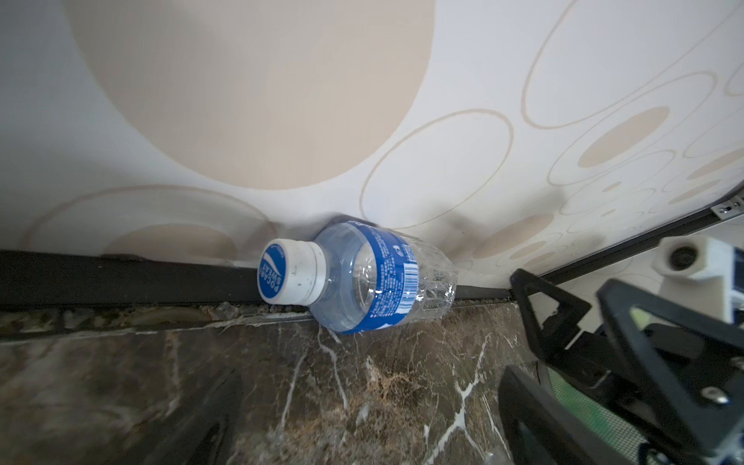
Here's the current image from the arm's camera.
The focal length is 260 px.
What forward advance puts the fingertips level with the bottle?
5.5 cm
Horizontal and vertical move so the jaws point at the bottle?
0.2 cm right / 0.3 cm up
